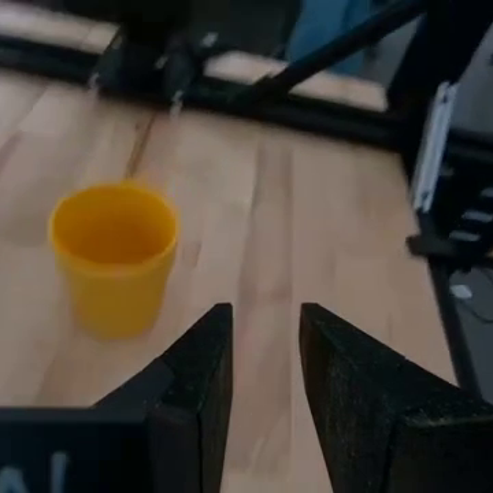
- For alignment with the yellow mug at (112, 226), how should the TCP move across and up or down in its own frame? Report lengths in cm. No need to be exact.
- left 11 cm and down 5 cm
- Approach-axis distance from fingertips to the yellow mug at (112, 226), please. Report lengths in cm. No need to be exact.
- 24 cm
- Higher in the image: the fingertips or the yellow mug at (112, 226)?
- the yellow mug at (112, 226)
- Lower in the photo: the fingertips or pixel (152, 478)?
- pixel (152, 478)
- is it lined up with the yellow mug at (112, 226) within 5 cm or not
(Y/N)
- N
